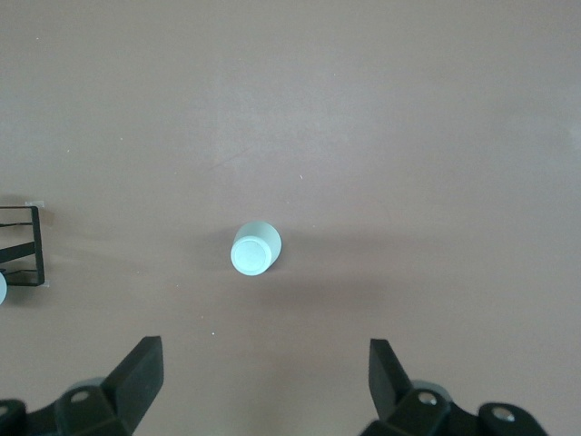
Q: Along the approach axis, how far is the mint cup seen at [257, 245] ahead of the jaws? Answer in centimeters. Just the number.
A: 31.4
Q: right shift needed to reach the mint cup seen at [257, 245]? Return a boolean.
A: False
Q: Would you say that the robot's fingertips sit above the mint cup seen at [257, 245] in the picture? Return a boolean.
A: False
